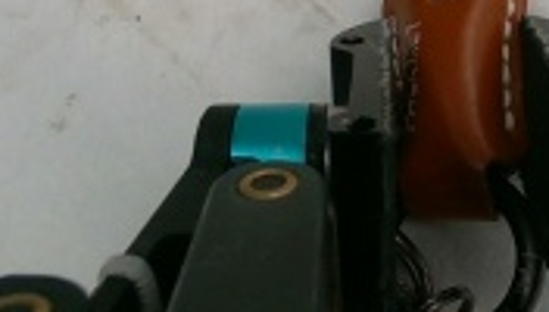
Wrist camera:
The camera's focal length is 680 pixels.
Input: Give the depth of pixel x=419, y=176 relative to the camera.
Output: 0.09 metres
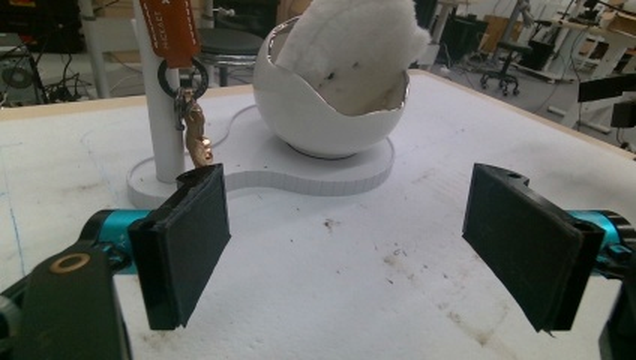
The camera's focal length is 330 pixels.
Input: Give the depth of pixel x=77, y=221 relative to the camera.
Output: 0.21 metres
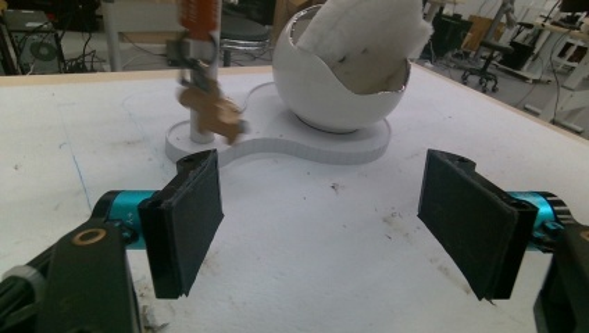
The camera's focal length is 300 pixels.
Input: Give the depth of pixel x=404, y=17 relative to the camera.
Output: 0.25 metres
